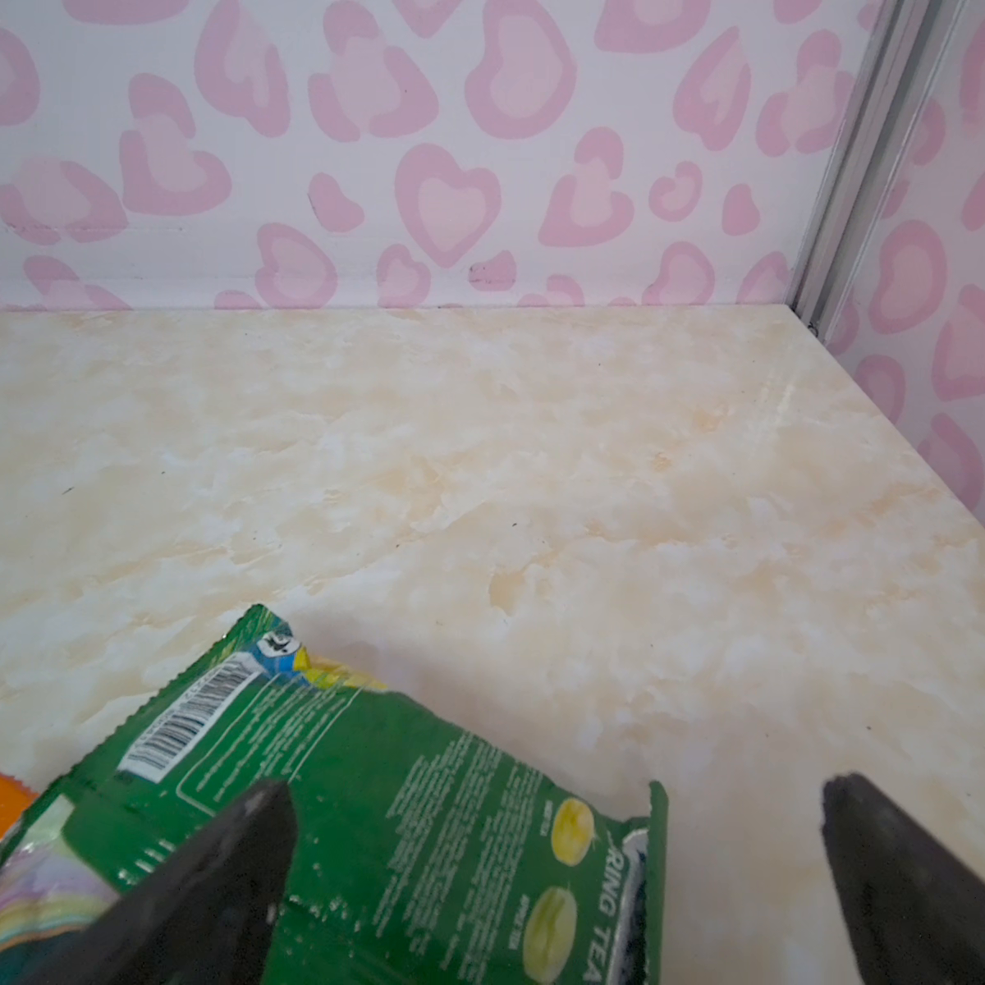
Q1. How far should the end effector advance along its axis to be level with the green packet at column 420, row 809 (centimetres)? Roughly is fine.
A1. 3 centimetres from the fingertips.

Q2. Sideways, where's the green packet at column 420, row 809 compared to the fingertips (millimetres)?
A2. Roughly 32 millimetres to the left for the green packet at column 420, row 809.

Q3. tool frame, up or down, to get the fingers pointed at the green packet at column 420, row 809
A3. To aim directly at the green packet at column 420, row 809, the end effector must shift, in its own frame, down.

